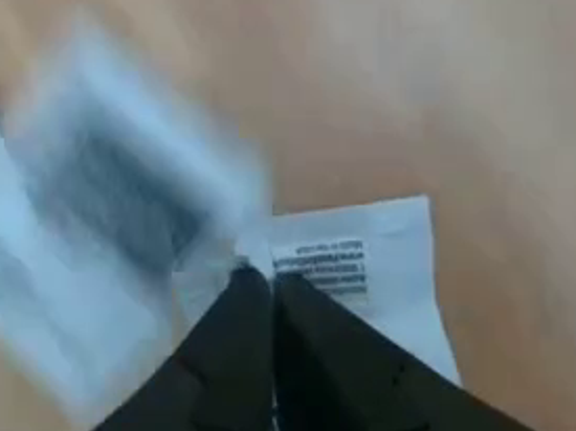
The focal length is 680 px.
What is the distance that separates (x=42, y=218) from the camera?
0.120 meters

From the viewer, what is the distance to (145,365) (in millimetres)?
120

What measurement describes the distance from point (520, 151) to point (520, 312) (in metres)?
0.028

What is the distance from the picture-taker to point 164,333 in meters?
0.121

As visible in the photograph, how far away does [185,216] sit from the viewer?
120 millimetres

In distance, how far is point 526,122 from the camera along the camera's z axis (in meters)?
0.123

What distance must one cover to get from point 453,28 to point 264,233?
0.161ft

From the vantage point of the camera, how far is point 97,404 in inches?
4.73

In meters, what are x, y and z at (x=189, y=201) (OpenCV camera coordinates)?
(-0.018, -0.002, 0.120)

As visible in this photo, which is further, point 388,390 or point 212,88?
point 212,88

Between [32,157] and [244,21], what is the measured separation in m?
0.046

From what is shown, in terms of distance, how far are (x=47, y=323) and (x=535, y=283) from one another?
8.6cm

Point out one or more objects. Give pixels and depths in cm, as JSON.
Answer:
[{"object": "square white packet", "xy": [359, 283], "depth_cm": 12.1}]

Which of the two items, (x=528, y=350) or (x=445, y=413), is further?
(x=528, y=350)

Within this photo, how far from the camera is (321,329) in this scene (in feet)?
0.278

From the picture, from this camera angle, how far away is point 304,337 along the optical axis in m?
0.084

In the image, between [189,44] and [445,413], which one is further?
[189,44]

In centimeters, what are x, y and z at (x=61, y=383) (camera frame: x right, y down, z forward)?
(-4.1, 3.0, 12.0)
